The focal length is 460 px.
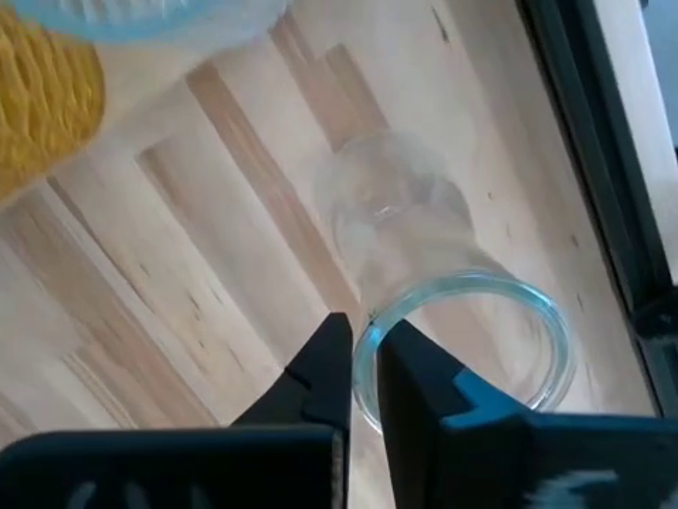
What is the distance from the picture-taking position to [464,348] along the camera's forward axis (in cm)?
26.7

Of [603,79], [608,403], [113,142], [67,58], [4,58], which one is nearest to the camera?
[4,58]

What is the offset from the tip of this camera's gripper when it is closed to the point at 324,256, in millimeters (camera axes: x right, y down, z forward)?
(-14, -17, 134)

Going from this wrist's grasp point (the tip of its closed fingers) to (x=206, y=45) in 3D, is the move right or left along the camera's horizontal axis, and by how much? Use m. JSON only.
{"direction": "left", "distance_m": 0.050}

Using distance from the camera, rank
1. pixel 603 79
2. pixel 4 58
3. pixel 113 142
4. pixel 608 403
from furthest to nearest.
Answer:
pixel 608 403
pixel 113 142
pixel 603 79
pixel 4 58

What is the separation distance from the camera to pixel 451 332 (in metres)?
0.263

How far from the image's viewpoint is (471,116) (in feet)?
0.701

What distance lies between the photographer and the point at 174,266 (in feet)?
0.804

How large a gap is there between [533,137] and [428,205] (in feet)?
0.186

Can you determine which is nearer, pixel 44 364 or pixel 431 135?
pixel 431 135

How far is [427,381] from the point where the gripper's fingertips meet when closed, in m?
0.039

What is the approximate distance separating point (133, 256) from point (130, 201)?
0.103 feet

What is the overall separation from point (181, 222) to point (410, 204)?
117 millimetres

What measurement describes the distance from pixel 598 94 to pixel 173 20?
182 millimetres

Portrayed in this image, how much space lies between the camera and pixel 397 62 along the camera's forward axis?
0.668 feet

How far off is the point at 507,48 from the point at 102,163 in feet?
0.643

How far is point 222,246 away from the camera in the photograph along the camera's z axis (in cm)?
24.0

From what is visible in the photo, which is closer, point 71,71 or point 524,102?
point 71,71

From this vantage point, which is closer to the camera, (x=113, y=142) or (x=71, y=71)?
(x=71, y=71)

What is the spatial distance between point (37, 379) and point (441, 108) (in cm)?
28.5

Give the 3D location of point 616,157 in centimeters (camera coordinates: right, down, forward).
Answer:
(12.3, -4.3, 20.8)

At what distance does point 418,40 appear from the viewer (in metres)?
0.200

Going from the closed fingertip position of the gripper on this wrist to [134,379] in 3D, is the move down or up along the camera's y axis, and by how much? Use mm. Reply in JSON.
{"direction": "down", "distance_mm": 59}

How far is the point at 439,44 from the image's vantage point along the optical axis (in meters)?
0.201

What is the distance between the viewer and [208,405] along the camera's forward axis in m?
0.286

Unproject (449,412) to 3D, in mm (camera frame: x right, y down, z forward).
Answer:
(15, 21, 62)

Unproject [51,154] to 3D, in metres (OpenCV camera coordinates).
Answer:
(-0.085, -0.030, 0.131)
